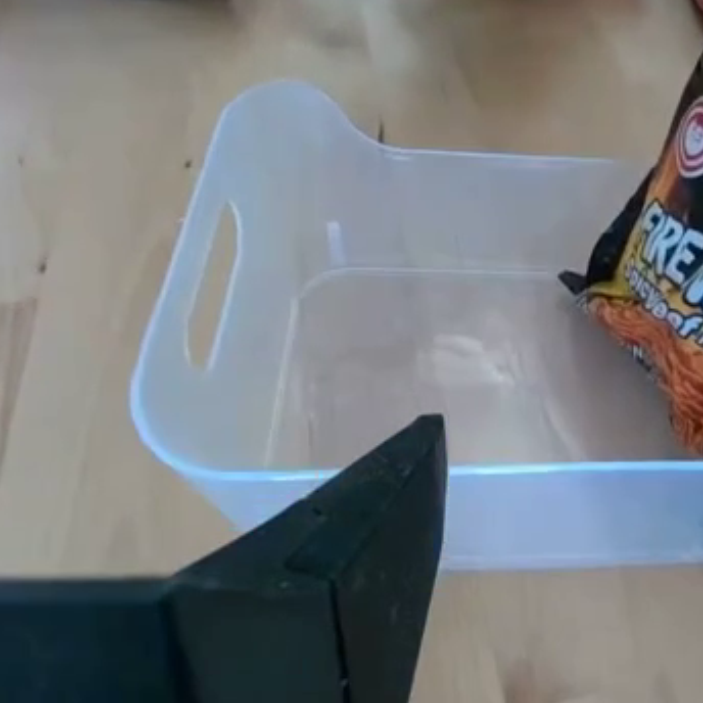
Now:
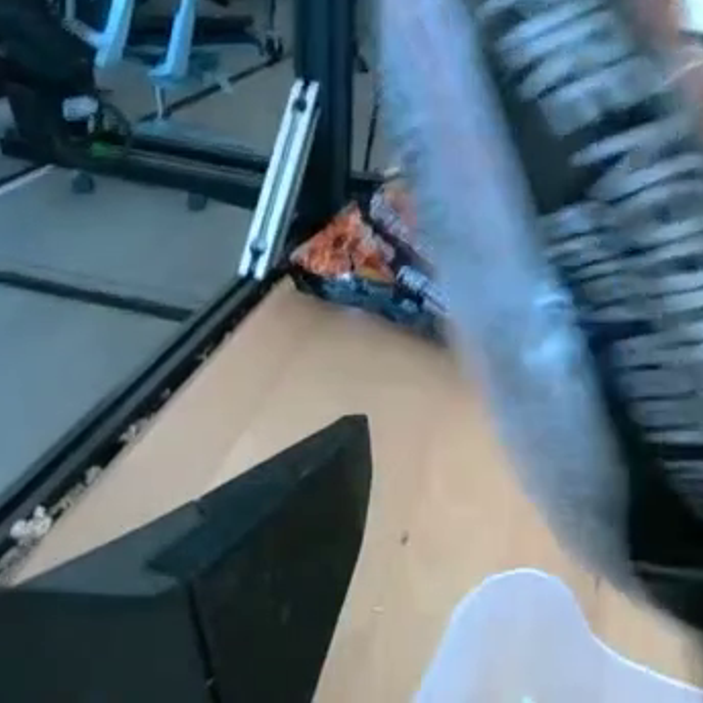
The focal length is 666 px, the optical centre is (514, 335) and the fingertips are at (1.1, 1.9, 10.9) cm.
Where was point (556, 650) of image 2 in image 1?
[342, 166]
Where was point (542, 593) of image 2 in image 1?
[305, 100]
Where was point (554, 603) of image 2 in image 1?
[321, 110]
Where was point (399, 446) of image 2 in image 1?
[149, 98]
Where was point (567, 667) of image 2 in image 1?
[349, 180]
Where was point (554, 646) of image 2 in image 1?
[339, 161]
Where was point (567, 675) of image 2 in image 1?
[352, 189]
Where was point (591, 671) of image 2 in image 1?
[380, 177]
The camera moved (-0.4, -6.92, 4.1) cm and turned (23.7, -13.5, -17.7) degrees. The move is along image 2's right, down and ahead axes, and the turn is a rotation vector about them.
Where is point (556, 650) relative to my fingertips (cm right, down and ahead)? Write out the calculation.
In image 1: (342, 166)
Lens distortion: small
With the camera's turn undone = (342, 166) rotated by (-23.7, 13.5, 17.7) degrees = (519, 425)
Disparity in y = 425 − 650 = -225 px
Pixels from centre = 425 − 335 = 90 px
Depth = (focal length × move down − pixels from centre × move ahead) / disparity = (666 × (-6.92) − 90 × 4.1) / (-225) = (-4608.72 − 369) / (-225) = -4977.72 / (-225) = 22.1 cm
Right of the camera = (x − centre x) × depth / focal length = (556 − 514) × 22.1 / 666 = 1.4 cm
Down from the camera = (y − centre y) × depth / focal length = (650 − 335) × 22.1 / 666 = 10.5 cm
Offset = (right, down, depth) − fingertips = (1.4, 10.5, 22.1) − (1.1, 1.9, 10.9) = (0.3, 8.6, 11.2) cm
Between the fingers? no
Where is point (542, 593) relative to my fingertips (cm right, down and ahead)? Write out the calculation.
In image 1: (305, 100)
Lens distortion: small
With the camera's turn undone = (305, 100) rotated by (-23.7, 13.5, 17.7) degrees = (508, 361)
Disparity in y = 361 − 593 = -232 px
Pixels from centre = 361 − 335 = 26 px
Depth = (focal length × move down − pixels from centre × move ahead) / disparity = (666 × (-6.92) − 26 × 4.1) / (-232) = (-4608.72 − 106.6) / (-232) = -4715.32 / (-232) = 20.3 cm
Right of the camera = (x − centre x) × depth / focal length = (542 − 514) × 20.3 / 666 = 0.9 cm
Down from the camera = (y − centre y) × depth / focal length = (593 − 335) × 20.3 / 666 = 7.9 cm
Offset = (right, down, depth) − fingertips = (0.9, 7.9, 20.3) − (1.1, 1.9, 10.9) = (-0.2, 6.0, 9.4) cm
Between the fingers? no
